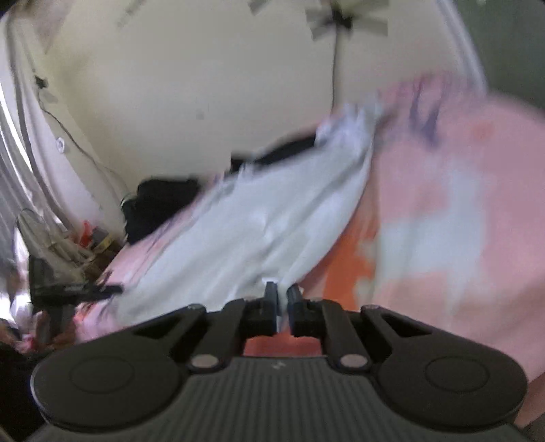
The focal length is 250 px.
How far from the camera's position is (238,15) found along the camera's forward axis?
20.98 inches

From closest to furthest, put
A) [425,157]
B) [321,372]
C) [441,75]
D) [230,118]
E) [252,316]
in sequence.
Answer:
[321,372] → [252,316] → [425,157] → [441,75] → [230,118]

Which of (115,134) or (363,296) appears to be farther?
(115,134)

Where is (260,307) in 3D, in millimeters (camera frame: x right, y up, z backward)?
(-8, -33, -99)

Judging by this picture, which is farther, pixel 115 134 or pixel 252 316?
pixel 115 134

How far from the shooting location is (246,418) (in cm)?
3.8

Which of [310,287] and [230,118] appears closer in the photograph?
[310,287]

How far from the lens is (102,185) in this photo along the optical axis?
0.929 meters

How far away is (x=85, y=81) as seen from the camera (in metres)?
0.711

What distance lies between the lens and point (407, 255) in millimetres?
171

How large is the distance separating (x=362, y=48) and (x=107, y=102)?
95.8 cm

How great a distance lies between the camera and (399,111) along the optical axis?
410 mm

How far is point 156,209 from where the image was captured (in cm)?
74.3

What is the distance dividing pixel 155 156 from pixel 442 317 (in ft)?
3.329

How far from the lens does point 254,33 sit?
562mm

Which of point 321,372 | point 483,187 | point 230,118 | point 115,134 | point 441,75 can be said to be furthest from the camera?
point 115,134

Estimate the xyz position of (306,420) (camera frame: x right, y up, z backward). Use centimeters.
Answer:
(0.5, -3.7, -3.7)

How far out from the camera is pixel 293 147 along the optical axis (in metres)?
0.521

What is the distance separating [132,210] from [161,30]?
0.621 m

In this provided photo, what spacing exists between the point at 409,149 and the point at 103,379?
352 millimetres

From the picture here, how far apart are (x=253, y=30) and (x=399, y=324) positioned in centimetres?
77.2

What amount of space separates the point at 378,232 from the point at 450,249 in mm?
69

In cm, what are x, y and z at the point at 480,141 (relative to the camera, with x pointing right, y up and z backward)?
(23.0, 9.7, -20.9)
